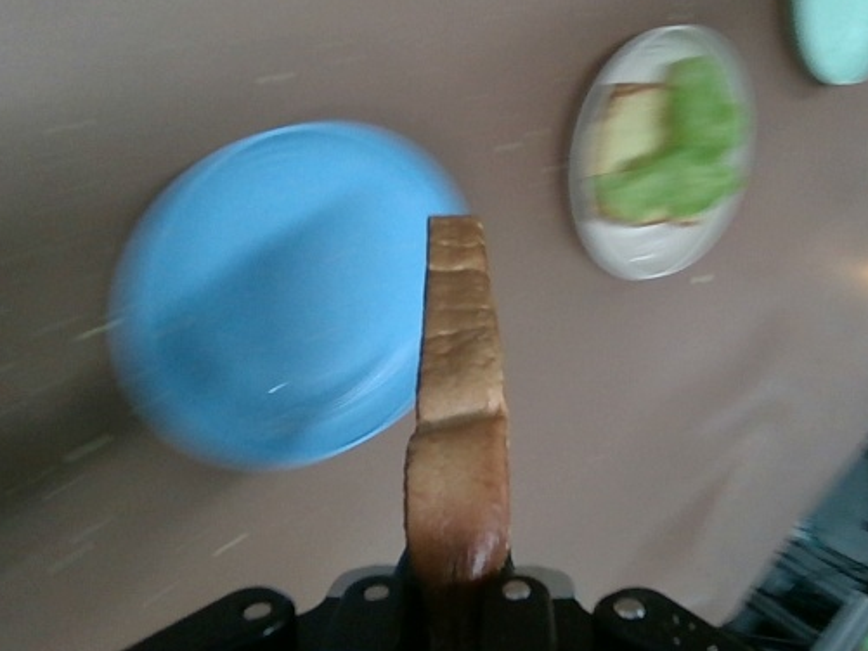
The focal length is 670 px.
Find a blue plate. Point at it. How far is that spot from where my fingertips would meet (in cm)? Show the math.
Where the fingertips would meet: at (462, 538), depth ~ 16.4 cm
Blue plate: at (265, 307), depth ~ 38.2 cm
Forward = object depth - fingertip depth = 38.2 - 16.4 = 21.8 cm
Right of the fingertips ~ -12.6 cm
Down from the fingertips ~ -4.9 cm
Distance = sqrt(forward**2 + right**2 + down**2) = sqrt(21.8**2 + (-12.6)**2 + (-4.9)**2) = 25.7 cm
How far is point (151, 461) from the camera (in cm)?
36.8
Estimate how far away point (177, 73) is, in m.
0.329
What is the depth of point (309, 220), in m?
0.384
